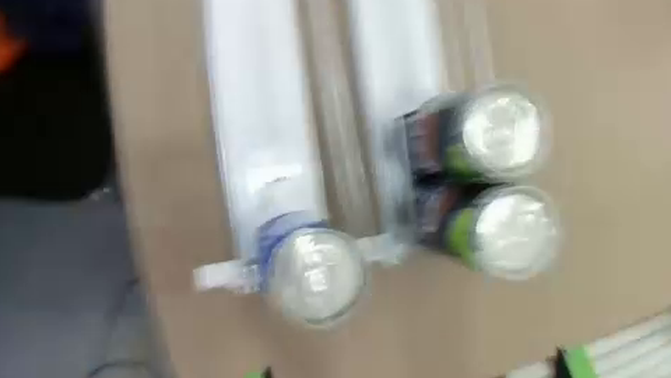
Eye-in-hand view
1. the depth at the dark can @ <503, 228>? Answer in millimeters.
That's 279 mm.
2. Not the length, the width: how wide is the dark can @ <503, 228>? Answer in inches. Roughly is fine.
Close to 2 in.
